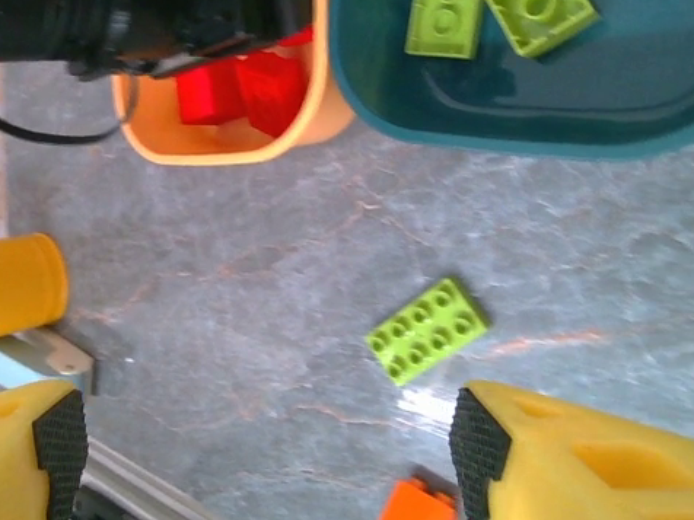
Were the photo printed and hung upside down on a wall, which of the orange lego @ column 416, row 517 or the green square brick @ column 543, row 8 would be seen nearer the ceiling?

The orange lego.

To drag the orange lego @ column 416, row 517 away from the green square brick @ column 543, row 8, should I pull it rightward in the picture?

No.

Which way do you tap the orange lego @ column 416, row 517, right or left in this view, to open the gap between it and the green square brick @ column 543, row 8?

Left.

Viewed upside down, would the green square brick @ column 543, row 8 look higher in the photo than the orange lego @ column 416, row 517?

No.

